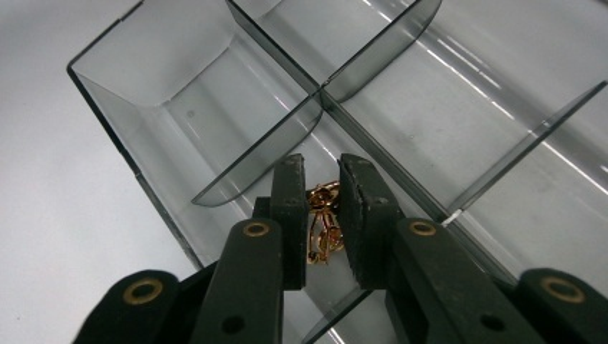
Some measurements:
What's the 3D distance the surface at <184, 273> to the surface at <499, 255>?
Answer:
Around 0.120 m.
What's the 3D distance the surface at <525, 171> to the surface at <19, 264>?
Answer:
Around 0.224 m.
What's the 3D distance the surface at <266, 75> to the surface at <373, 135>?
Answer:
Around 0.055 m.
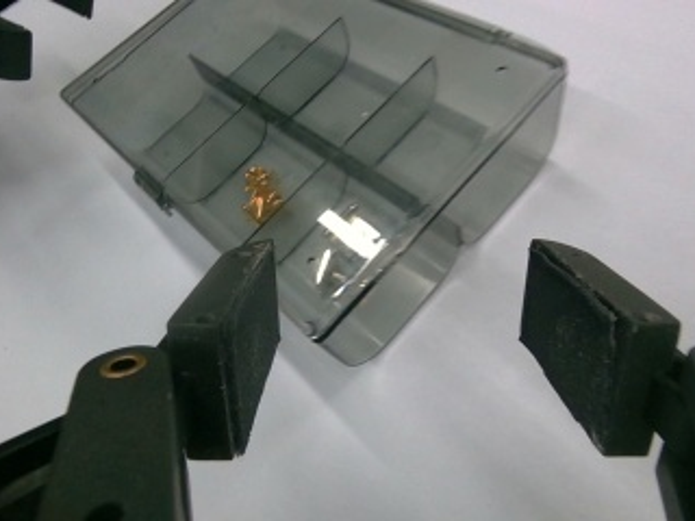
What's the 3D distance the surface at <557, 174> to the surface at <448, 341>?
Answer:
Around 0.082 m.
What's the 3D distance the surface at <266, 298> to the surface at <48, 174>?
Answer:
Around 0.256 m.
What's the 3D distance the surface at <585, 294> to the surface at <120, 285>?
Answer:
Around 0.212 m.
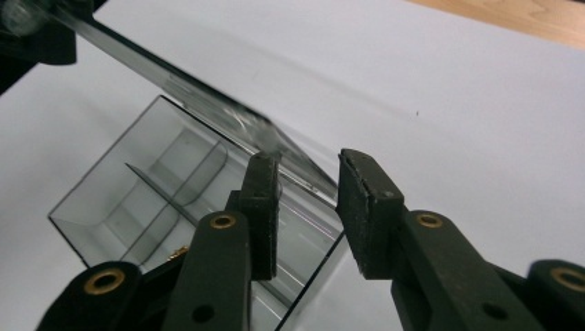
What's the 3D distance the surface at <146, 112> to the surface at <206, 211>?
Answer:
Around 0.091 m.
What's the 3D distance the surface at <377, 231> to the surface at <396, 232>?
Answer:
Around 0.005 m.
What's the 3D distance the surface at <300, 86> to the surface at <156, 14>?
Answer:
Around 0.235 m.
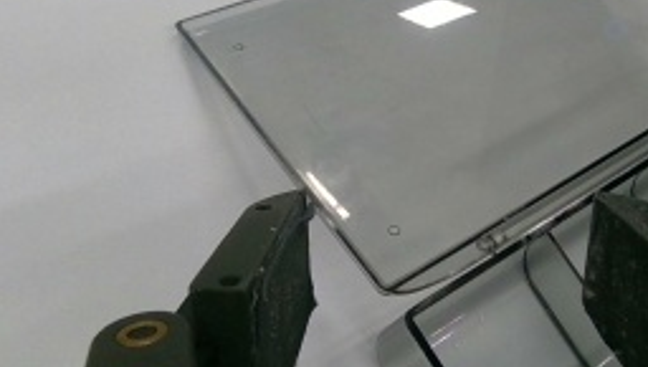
What's the 3D distance the surface at <77, 353> to the surface at <72, 229>?
Answer:
Around 0.037 m.
What's the 3D distance the surface at <494, 203> to the surface at <155, 196>?
Answer:
Around 0.114 m.
What's the 3D distance the surface at <267, 223> to the surface at <221, 39>?
Answer:
Around 0.130 m.
